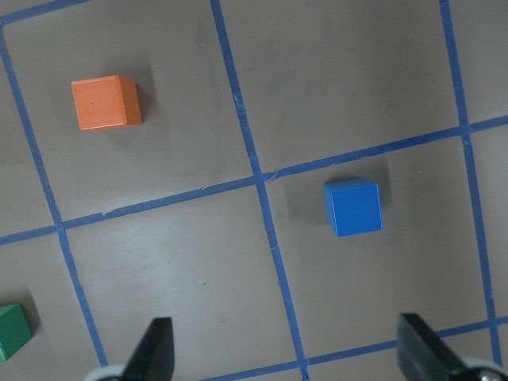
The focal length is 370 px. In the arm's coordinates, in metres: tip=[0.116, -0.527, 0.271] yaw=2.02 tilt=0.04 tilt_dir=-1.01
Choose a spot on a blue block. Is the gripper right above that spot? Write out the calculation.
Blue block: pixel (352, 200)
Spot straight below the gripper: (275, 217)
Gap right in the image: about 0.078 m
Gap up in the image: about 0.026 m
Image right, in the arm's axes = (cos(yaw), sin(yaw)) = (cos(2.02), sin(2.02)) = (-0.434, 0.901)
Image up, in the arm's axes = (-sin(yaw), cos(yaw)) = (-0.901, -0.434)
Move = gap right * image right + gap up * image up = 0.078 * (-0.434, 0.901) + 0.026 * (-0.901, -0.434) = (-0.057, 0.059) m
Goal = tip + move = (0.116, -0.527) + (-0.057, 0.059) = (0.059, -0.468) m
Length of the move = sqrt((-0.057)^2 + 0.059^2) = 0.082 m
Lined up (within 0.02 m)? 0.082 >= 0.02, so no
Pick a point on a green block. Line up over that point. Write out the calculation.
Green block: pixel (14, 331)
Spot straight below the gripper: (275, 217)
Gap right in the image: about -0.317 m
Gap up in the image: about -0.134 m
Image right, in the arm's axes = (cos(yaw), sin(yaw)) = (cos(2.02), sin(2.02)) = (-0.434, 0.901)
Image up, in the arm's axes = (-sin(yaw), cos(yaw)) = (-0.901, -0.434)
Move = gap right * image right + gap up * image up = -0.317 * (-0.434, 0.901) + (-0.134) * (-0.901, -0.434) = (0.258, -0.227) m
Goal = tip + move = (0.116, -0.527) + (0.258, -0.227) = (0.374, -0.754) m
Length of the move = sqrt(0.258^2 + (-0.227)^2) = 0.344 m
Lined up before the move (within 0.02 m)? 0.344 >= 0.02, so no
